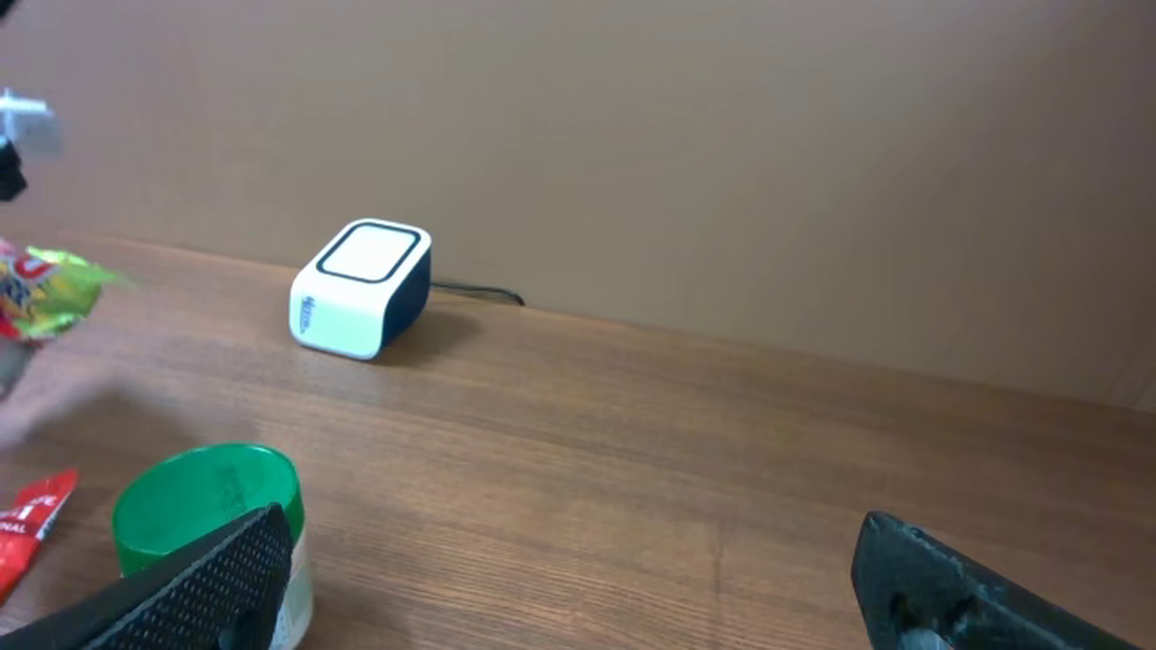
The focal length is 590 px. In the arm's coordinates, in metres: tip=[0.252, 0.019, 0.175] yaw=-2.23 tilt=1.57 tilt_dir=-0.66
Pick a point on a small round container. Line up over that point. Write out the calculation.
Small round container: at (223, 479)
Spot straight below the gripper: below the picture
Error right in the picture ≈ -0.131 m
Error up in the picture ≈ 0.116 m
Picture right, in the arm's axes = (cos(yaw), sin(yaw)) = (cos(-2.23), sin(-2.23)) = (-0.612, -0.790)
Picture up, in the arm's axes = (-sin(yaw), cos(yaw)) = (0.790, -0.612)
Move = error right × picture right + error up × picture up = -0.131 × (-0.612, -0.790) + 0.116 × (0.790, -0.612) = (0.172, 0.032) m
Target = tip + move = (0.252, 0.019) + (0.172, 0.032) = (0.424, 0.051) m
Length of the move = √(0.172² + 0.032²) = 0.175 m
Lined up before moving (within 0.02 m)? 0.175 ≥ 0.02, so no
